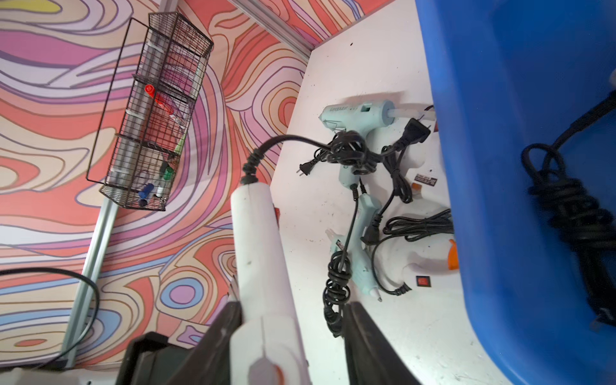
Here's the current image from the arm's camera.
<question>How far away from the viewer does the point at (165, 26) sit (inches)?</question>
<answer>Maybe 19.9in.</answer>
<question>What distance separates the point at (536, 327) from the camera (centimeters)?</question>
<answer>Roughly 12.6cm.</answer>
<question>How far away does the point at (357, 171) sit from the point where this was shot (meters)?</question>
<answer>0.325m or so.</answer>
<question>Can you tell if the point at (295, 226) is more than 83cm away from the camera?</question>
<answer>Nope.</answer>
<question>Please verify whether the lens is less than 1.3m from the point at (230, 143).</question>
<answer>Yep.</answer>
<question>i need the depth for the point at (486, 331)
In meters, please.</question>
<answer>It's about 0.120m away.</answer>
